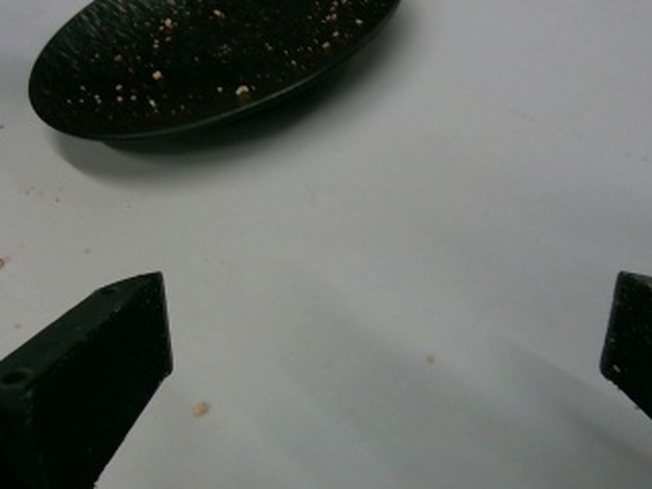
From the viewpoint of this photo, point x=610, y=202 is 14.1 centimetres away.
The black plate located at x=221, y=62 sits 23.1 centimetres from the camera.
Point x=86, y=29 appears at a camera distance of 27.0 centimetres.
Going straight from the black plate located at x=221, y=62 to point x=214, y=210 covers 9.6 centimetres.
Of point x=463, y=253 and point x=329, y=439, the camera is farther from point x=463, y=253.
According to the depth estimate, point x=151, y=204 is 19.2 centimetres from the camera.
